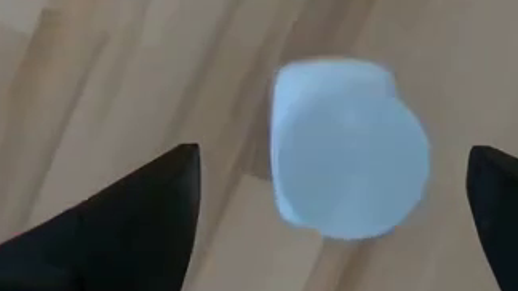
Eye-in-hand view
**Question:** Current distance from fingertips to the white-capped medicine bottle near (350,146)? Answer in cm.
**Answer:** ~1.9 centimetres

